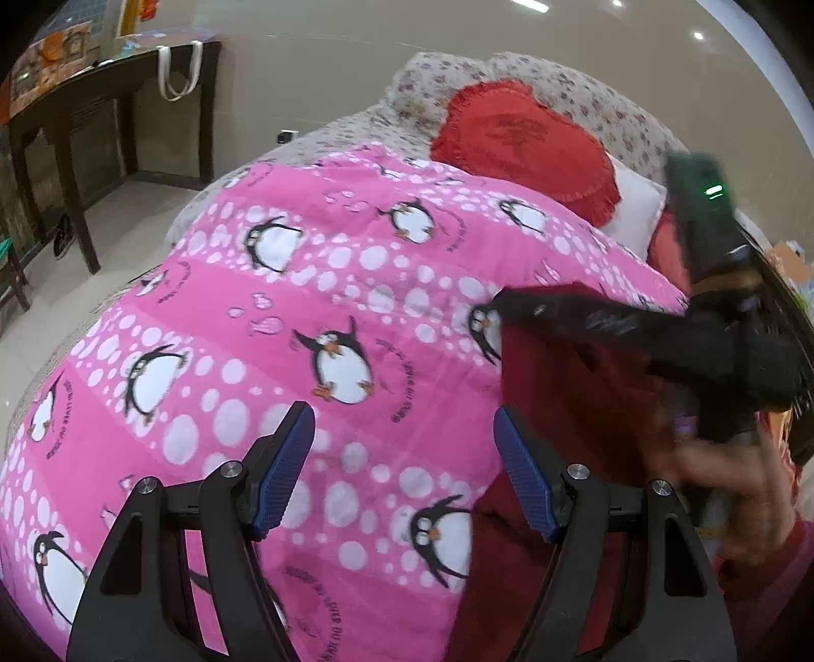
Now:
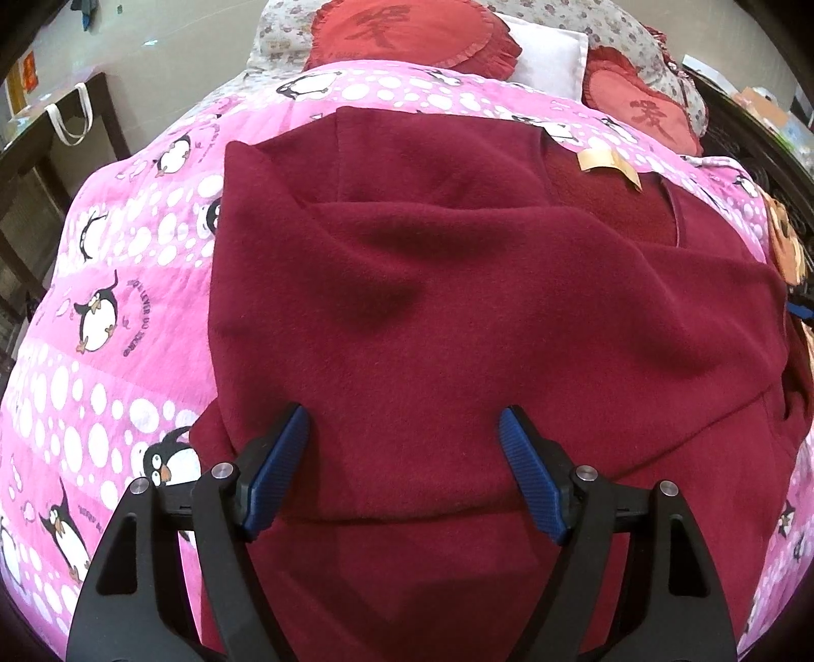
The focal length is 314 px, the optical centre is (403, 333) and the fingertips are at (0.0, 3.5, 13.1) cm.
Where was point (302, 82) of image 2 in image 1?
[519, 209]
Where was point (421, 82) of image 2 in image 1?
[593, 248]
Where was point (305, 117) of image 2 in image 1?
[538, 258]
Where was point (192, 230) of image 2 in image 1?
[446, 318]
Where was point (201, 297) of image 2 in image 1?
[467, 388]
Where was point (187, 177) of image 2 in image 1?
[436, 259]
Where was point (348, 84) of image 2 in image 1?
[555, 233]
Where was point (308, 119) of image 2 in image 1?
[540, 262]
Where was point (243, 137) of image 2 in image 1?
[493, 251]
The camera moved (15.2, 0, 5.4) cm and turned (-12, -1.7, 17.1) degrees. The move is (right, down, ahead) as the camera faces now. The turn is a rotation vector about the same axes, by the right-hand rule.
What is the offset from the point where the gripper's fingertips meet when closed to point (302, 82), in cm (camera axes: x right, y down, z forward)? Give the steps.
In image 1: (519, 209)
Lens distortion: too large to triangulate
Depth ≈ 18.2 cm
Right of the camera ≈ -8.1 cm
Down from the camera ≈ -20.1 cm
From the fingertips = (right, down, depth) − fingertips = (-8.1, -20.1, 18.2) − (0.0, 3.5, 13.1) = (-8.1, -23.6, 5.1) cm
Is that point where the fingertips would close? no
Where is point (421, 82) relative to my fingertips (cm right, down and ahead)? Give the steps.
In image 1: (593, 248)
Lens distortion: too large to triangulate
Depth ≈ 19.2 cm
Right of the camera ≈ 1.5 cm
Down from the camera ≈ -20.1 cm
From the fingertips = (right, down, depth) − fingertips = (1.5, -20.1, 19.2) − (0.0, 3.5, 13.1) = (1.5, -23.6, 6.1) cm
Is that point where the fingertips would close? no
